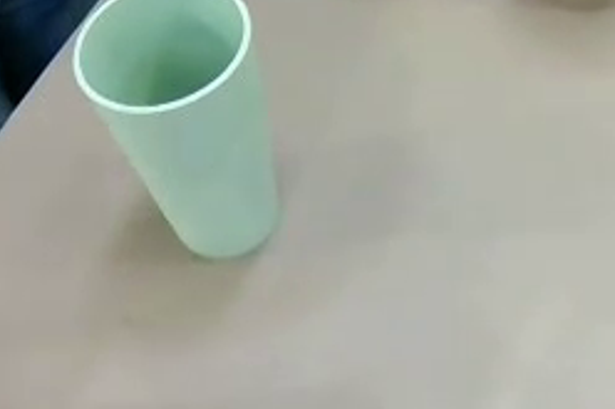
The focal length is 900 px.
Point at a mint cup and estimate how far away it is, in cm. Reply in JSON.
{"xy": [167, 65], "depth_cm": 47.7}
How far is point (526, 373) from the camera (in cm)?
47.8
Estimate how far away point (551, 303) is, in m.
0.50
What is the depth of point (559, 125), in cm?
56.2
